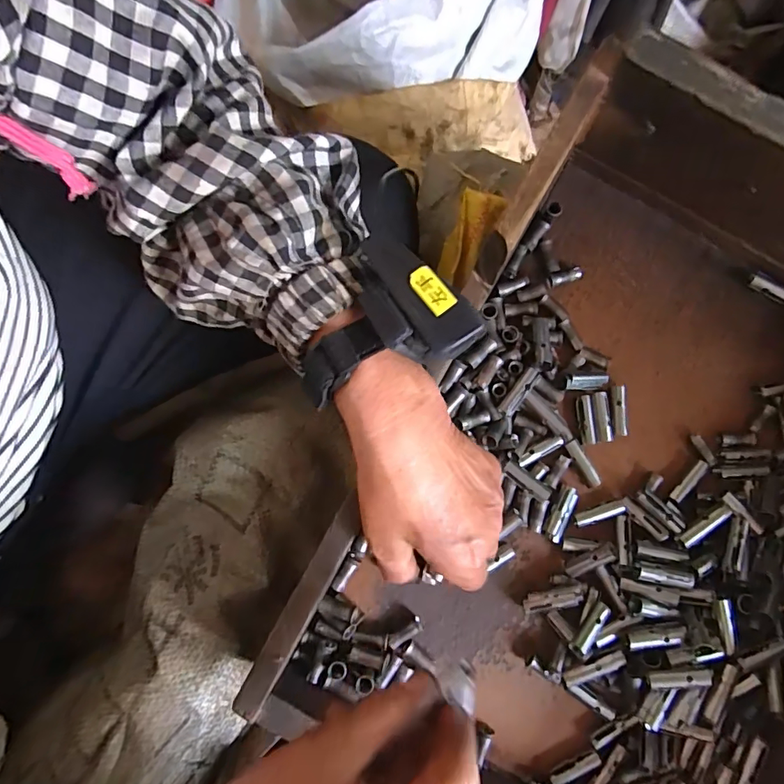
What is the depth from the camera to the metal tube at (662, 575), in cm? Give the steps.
Edge pixels: (636, 569), (695, 583)
Real size across the view ≈ 4.1 cm
Size in pixels = √((695 - 636)² + (583 - 569)²) = 61 px
Focal length ≈ 490 px
Distance from the camera = focal length × real size / size in pixels = 490 × 4.1 / 61 = 32.9 cm
